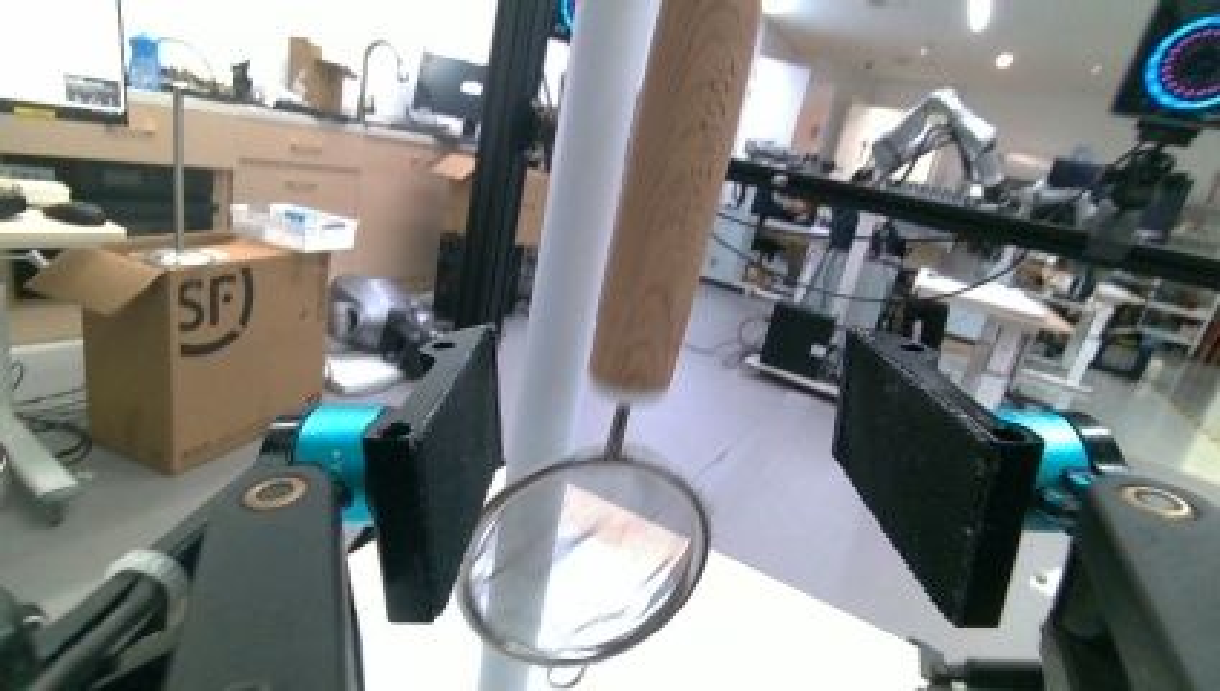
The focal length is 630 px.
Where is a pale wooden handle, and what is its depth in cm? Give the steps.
Pixel: (634, 346)
Edge pixels: (621, 184), (717, 206)
Apparent size = sqrt((717 - 621)^2 + (206 - 184)^2) = 98 px
Real size: about 1.4 cm
Distance from the camera = focal length * real size / apparent size = 630 * 1.4 / 98 = 9.0 cm
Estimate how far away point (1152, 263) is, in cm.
80.3
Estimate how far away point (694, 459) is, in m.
2.188
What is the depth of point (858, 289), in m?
3.316
